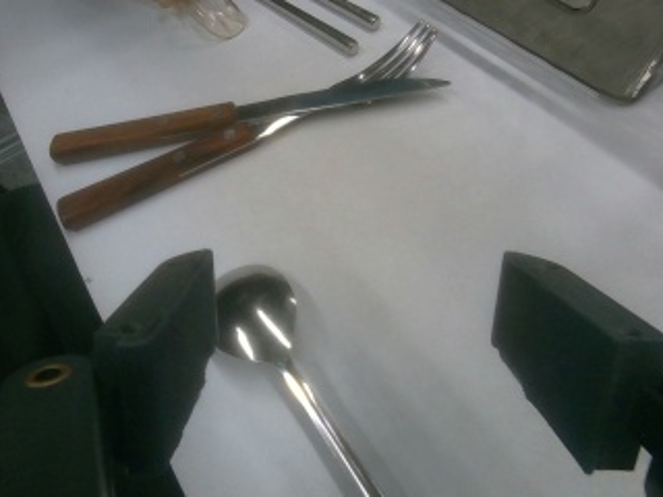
> Which one is deeper in the image, the spot at pixel <498, 228> or the spot at pixel <494, 355>?
the spot at pixel <498, 228>
> Which one is deeper in the image, the spot at pixel <158, 174> or the metal spoon at <257, 311>?
the spot at pixel <158, 174>
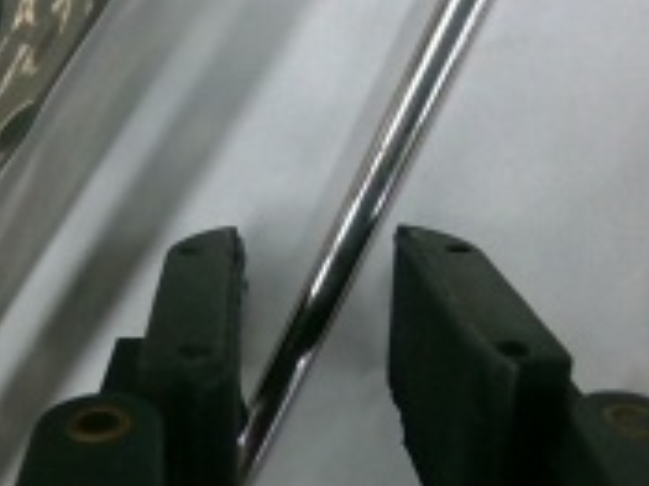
> Which one is deeper in the image, the rod at <402, 116> or the spot at pixel <469, 313>?
the rod at <402, 116>
